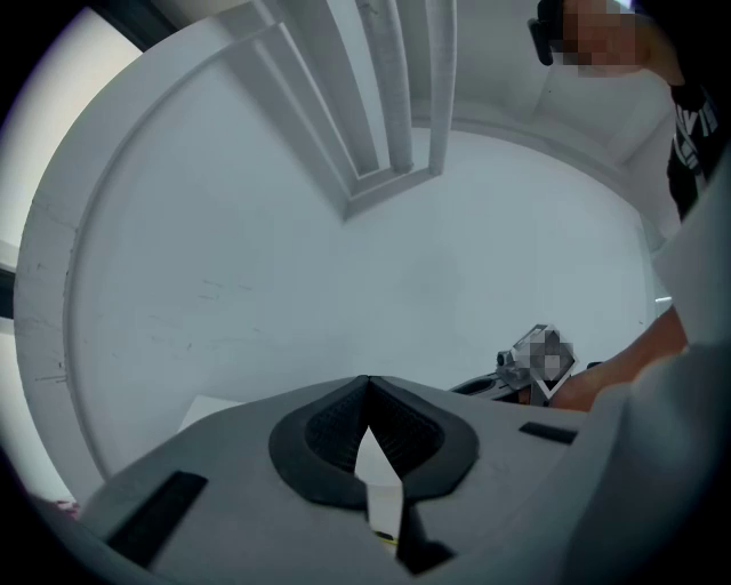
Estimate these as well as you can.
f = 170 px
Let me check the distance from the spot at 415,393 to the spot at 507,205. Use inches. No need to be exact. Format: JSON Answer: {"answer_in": 47}
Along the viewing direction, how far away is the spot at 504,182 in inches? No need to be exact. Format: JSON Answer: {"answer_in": 32}
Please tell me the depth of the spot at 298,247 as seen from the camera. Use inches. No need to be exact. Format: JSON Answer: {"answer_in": 27}
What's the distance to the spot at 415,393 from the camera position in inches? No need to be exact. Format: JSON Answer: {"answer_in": 3}
